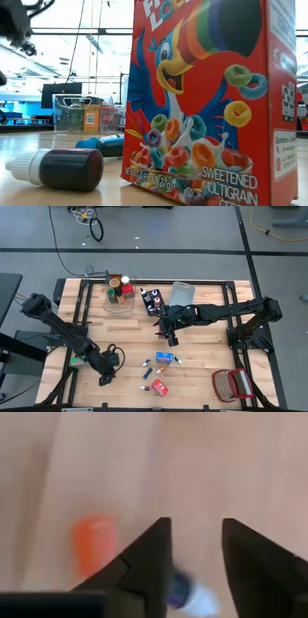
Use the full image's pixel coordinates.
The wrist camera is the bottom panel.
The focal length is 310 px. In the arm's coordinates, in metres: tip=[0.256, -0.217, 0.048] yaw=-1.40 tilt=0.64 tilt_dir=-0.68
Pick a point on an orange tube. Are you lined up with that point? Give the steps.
Orange tube: pixel (92, 544)
Going straight down, the gripper lands at: (136, 523)
Gap right in the image ≈ -0.024 m
Gap up in the image ≈ -0.009 m
Image right, in the arm's axes = (cos(yaw), sin(yaw)) = (cos(-1.40), sin(-1.40)) = (0.170, -0.985)
Image up, in the arm's axes = (-sin(yaw), cos(yaw)) = (0.985, 0.170)
Move = gap right * image right + gap up * image up = -0.024 * (0.170, -0.985) + (-0.009) * (0.985, 0.170) = (-0.013, 0.022) m
Target = tip + move = (0.256, -0.217) + (-0.013, 0.022) = (0.243, -0.195) m
Length of the move = sqrt((-0.013)^2 + 0.022^2) = 0.026 m
Lined up (within 0.02 m)? 0.026 >= 0.02, so no
